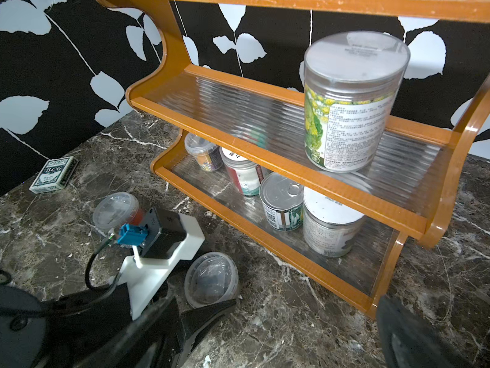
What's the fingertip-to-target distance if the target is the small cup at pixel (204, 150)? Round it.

roughly 35 centimetres

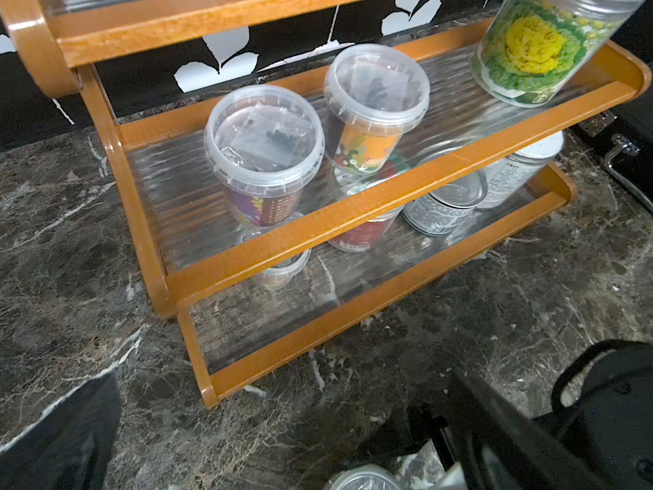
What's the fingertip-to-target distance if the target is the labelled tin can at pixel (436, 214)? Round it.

roughly 32 centimetres

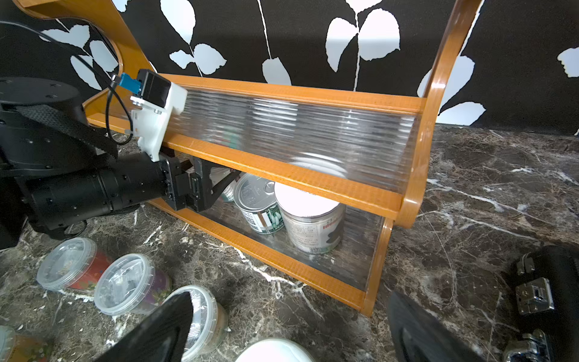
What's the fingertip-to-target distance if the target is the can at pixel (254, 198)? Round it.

roughly 20 centimetres

